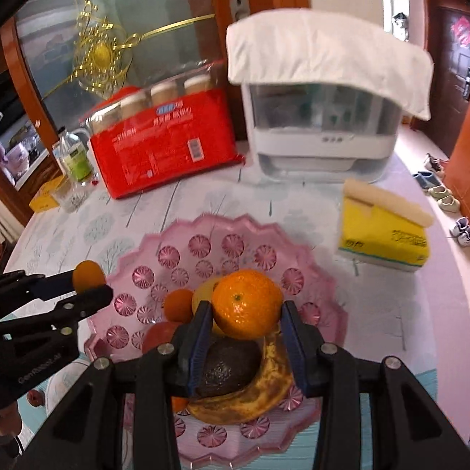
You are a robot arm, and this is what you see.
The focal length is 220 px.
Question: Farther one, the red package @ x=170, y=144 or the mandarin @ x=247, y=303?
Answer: The red package.

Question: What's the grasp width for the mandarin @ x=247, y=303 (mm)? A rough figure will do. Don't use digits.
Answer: Thirty-eight millimetres.

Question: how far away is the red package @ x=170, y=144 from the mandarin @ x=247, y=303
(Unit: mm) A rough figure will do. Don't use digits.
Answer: Three hundred sixty-seven millimetres.

